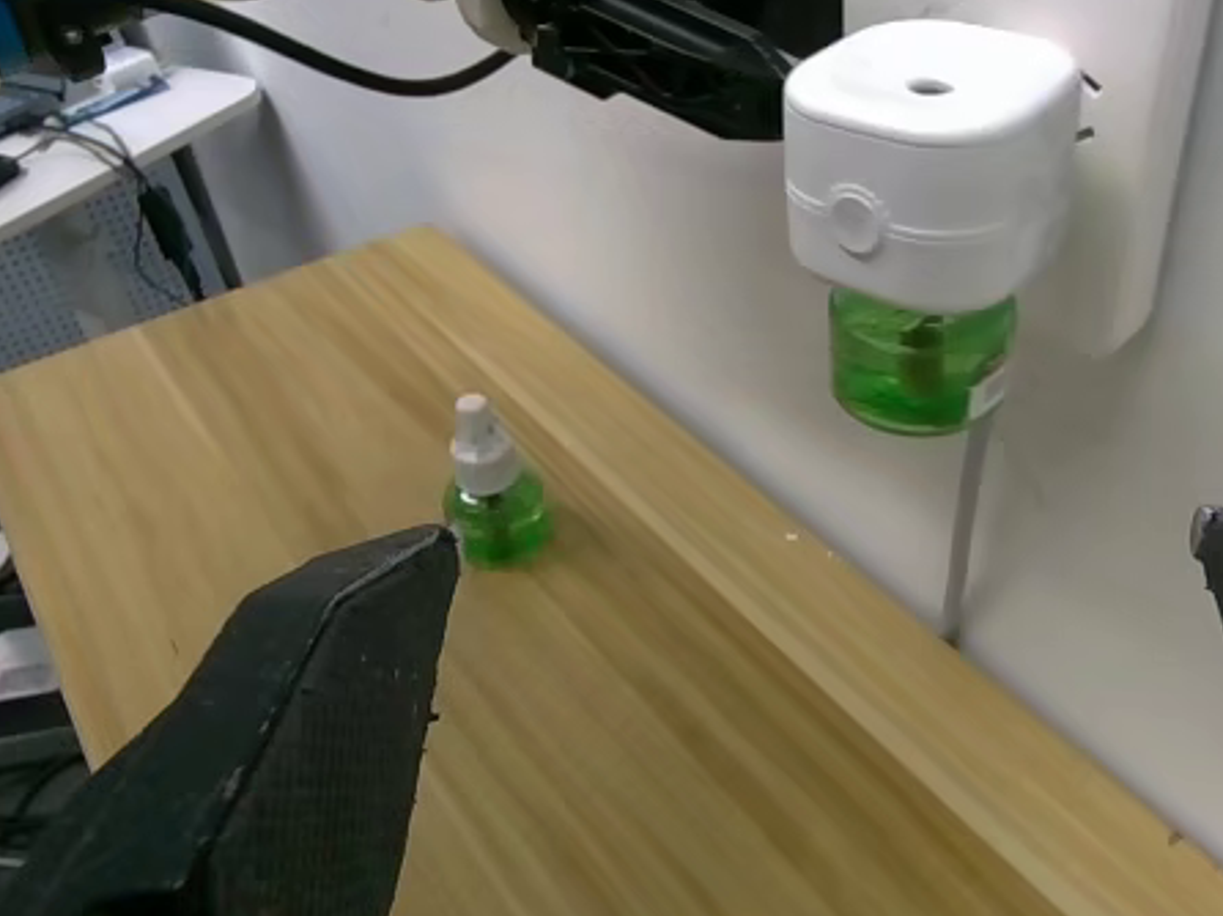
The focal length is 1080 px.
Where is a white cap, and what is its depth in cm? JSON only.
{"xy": [486, 462], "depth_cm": 45.5}
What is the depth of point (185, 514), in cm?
50.4
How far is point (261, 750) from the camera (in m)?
0.063
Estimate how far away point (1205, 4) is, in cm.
23.1
